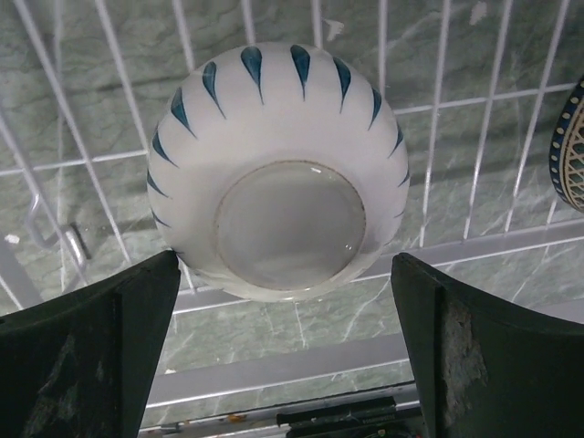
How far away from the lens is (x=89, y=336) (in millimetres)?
82

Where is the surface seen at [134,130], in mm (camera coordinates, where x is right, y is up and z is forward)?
(-90, 47, 196)

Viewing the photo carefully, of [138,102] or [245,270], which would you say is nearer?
[245,270]

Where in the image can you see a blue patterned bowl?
(570, 137)

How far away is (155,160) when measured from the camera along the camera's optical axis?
0.127 meters

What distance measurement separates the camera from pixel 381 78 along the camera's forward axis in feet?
0.653

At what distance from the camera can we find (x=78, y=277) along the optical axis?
0.242 metres

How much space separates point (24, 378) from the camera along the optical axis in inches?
2.45

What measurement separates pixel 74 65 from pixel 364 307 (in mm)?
251

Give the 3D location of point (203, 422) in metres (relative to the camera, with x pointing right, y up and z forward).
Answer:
(-0.095, -0.204, 0.354)

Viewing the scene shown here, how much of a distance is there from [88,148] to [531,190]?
0.946 ft

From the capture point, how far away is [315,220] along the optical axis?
0.132 m

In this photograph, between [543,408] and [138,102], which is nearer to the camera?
[543,408]

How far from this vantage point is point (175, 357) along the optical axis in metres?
0.295

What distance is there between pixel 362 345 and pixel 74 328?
121 mm

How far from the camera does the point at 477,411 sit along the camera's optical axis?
83 mm

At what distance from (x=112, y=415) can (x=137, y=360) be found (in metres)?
0.016

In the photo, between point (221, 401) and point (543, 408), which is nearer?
point (543, 408)
